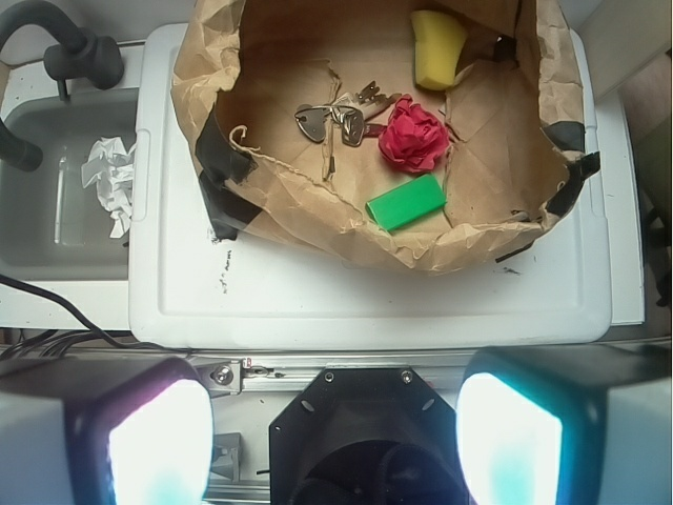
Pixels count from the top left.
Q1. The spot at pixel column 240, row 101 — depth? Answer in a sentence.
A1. The spot at pixel column 240, row 101 appears at a camera distance of 29.5 centimeters.

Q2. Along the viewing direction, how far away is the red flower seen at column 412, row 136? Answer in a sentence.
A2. The distance between the lens and the red flower seen at column 412, row 136 is 24.9 centimeters.

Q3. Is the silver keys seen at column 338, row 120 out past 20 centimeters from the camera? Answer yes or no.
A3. Yes

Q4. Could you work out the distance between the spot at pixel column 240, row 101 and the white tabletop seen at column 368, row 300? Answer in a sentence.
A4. The spot at pixel column 240, row 101 and the white tabletop seen at column 368, row 300 sit about 20.2 centimeters from each other.

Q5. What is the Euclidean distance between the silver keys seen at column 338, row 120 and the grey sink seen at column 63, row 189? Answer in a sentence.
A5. The straight-line distance between the silver keys seen at column 338, row 120 and the grey sink seen at column 63, row 189 is 26.2 centimeters.

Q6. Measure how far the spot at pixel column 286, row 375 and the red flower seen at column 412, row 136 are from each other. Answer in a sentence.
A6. Between the spot at pixel column 286, row 375 and the red flower seen at column 412, row 136, the distance is 21.0 centimeters.

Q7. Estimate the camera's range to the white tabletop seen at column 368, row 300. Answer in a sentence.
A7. Measured from the camera, the white tabletop seen at column 368, row 300 is 28.6 centimeters away.

